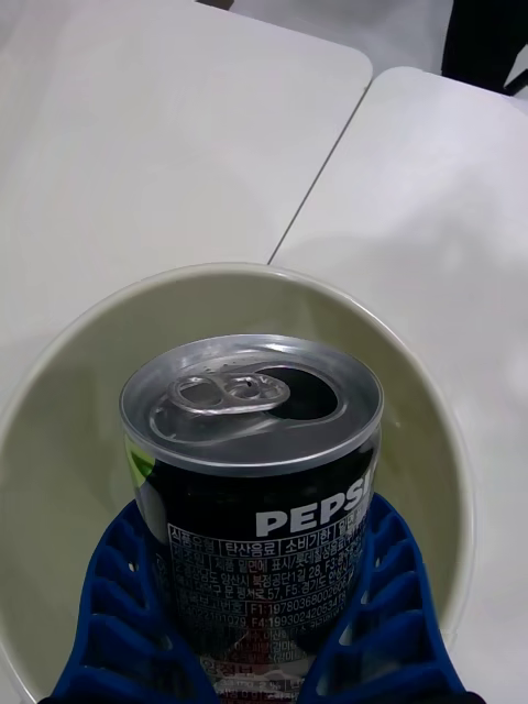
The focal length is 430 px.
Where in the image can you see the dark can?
[254, 484]

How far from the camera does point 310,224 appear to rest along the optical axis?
46.1cm

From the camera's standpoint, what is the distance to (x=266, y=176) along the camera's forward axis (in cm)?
48.6

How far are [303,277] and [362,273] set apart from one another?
0.249 metres

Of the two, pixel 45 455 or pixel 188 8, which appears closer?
pixel 45 455

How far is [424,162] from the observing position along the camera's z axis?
1.542 ft

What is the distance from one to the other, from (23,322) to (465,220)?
0.477 metres

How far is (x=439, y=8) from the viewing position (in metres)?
1.427

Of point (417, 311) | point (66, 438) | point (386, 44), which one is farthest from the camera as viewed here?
point (386, 44)

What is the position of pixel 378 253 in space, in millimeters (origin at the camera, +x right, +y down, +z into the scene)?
(120, -104, 444)

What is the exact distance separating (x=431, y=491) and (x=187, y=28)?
0.638m

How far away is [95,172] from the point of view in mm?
507

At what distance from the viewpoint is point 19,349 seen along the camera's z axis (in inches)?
17.63

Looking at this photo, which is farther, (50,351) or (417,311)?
(417,311)

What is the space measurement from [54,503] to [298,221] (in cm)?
35.8

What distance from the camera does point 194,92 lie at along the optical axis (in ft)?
1.738

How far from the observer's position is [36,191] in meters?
0.505

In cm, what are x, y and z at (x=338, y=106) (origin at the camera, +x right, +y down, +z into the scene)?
(8.9, -29.2, 50.5)
